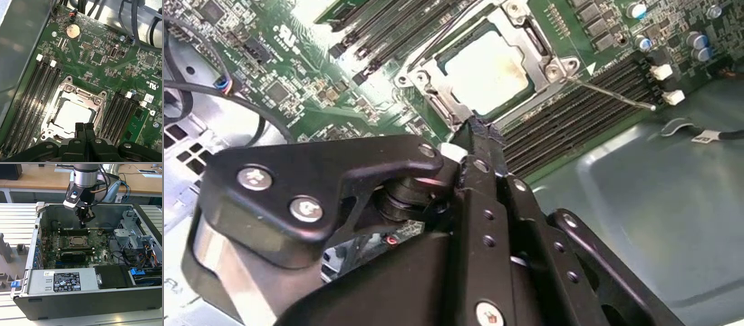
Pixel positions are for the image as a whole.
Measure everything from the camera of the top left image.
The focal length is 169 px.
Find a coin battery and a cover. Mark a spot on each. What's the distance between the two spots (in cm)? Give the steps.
Coin battery: at (73, 30), depth ≈ 24.2 cm
Cover: at (82, 96), depth ≈ 24.4 cm
Offset across the image ≈ 9.6 cm
Depth offset = 24.4 - 24.2 = 0.2 cm
Distance = √(offset across the image² + depth offset²) = √(9.6² + 0.2²) = 9.6 cm
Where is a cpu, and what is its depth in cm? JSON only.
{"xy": [70, 116], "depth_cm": 24.1}
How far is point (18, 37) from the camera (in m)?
0.17
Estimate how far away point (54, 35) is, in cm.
24.6
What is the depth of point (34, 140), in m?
0.25
